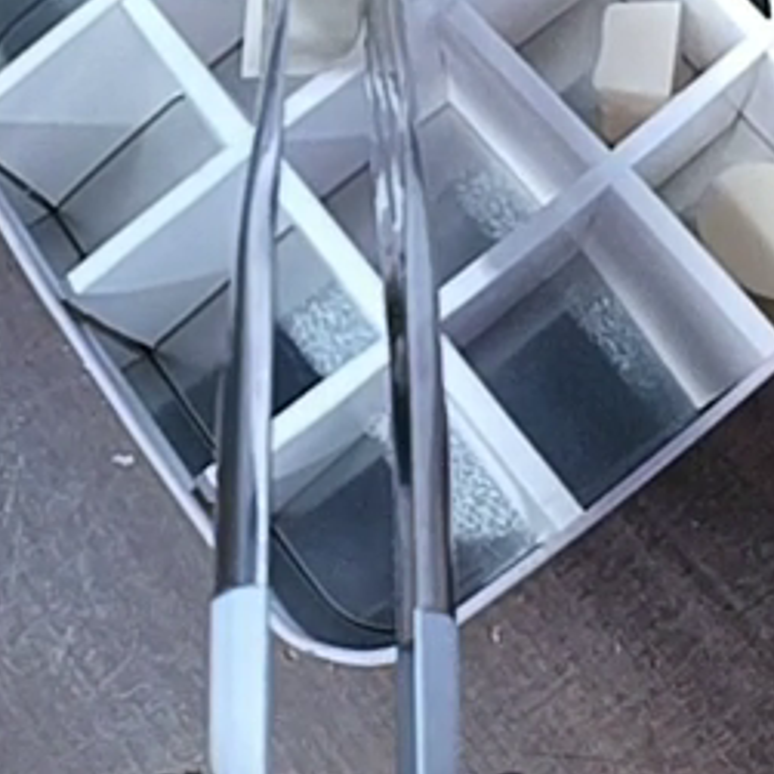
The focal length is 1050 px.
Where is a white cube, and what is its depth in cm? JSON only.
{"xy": [636, 29], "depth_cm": 19.6}
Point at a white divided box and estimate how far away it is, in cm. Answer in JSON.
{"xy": [75, 60], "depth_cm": 21.0}
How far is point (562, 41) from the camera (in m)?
0.229
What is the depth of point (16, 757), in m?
0.222
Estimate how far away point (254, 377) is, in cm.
10.6
